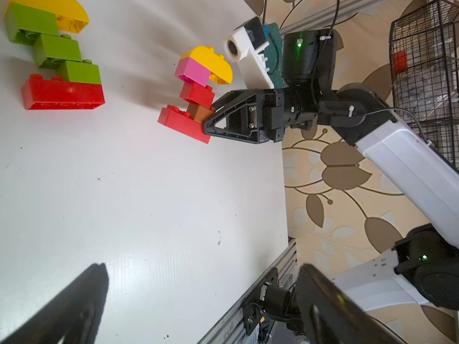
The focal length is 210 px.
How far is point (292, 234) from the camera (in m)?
0.804
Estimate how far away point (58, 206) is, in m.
0.216
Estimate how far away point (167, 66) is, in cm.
34.3
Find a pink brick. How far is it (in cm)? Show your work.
Location: (191, 72)
Edges: (178, 65), (208, 80)
Size in the image = √((208 - 178)² + (80 - 65)²) = 34 px
Physical size ≈ 4.2 cm
Distance = focal length · physical size / size in the image = 210 · 4.2 / 34 = 25.9 cm
